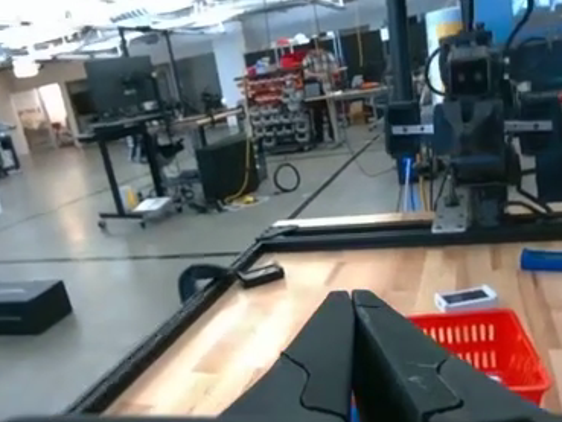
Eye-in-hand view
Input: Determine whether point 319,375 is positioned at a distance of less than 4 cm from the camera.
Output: no
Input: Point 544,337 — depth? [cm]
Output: 45.8 cm
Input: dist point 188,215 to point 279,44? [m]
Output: 2.078 m
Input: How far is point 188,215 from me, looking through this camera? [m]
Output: 4.349 m
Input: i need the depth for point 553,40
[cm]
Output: 114.8 cm
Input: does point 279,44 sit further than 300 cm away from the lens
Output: yes
